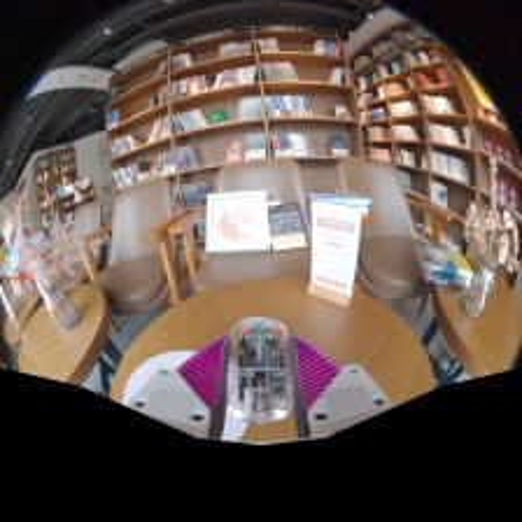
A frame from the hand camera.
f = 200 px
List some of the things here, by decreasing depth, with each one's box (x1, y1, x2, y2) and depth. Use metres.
green book: [210, 110, 226, 124]; 1.619 m
brown leather chair: [196, 158, 310, 291]; 0.985 m
white framed picture: [205, 191, 270, 252]; 0.969 m
dark blue book: [268, 203, 308, 252]; 0.936 m
brown leather chair: [89, 179, 179, 315]; 0.805 m
brown leather chair: [338, 158, 452, 298]; 0.712 m
white sign with wooden base: [308, 200, 361, 305]; 0.386 m

